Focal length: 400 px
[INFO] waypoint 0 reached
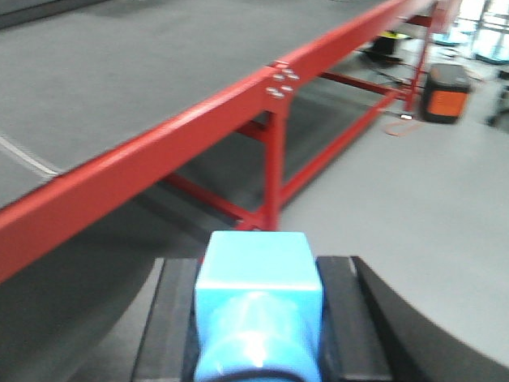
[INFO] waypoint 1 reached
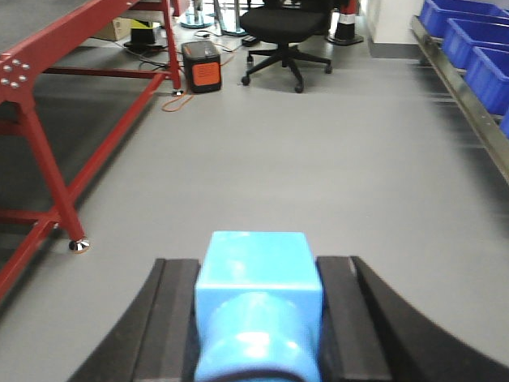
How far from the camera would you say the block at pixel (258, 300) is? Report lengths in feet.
0.3 ft.

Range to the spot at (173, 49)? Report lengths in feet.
7.9 ft.

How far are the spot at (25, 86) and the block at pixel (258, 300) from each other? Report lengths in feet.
4.3 ft.

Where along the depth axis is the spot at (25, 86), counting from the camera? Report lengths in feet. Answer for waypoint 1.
3.8 ft.

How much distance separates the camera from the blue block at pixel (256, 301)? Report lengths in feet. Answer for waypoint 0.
0.3 ft.

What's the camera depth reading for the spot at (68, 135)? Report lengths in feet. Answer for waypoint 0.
2.6 ft.

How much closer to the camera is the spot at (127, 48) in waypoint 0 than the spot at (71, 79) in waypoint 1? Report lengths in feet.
5.3 ft.

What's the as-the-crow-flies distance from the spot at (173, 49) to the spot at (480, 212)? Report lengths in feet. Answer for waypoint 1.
6.1 ft.

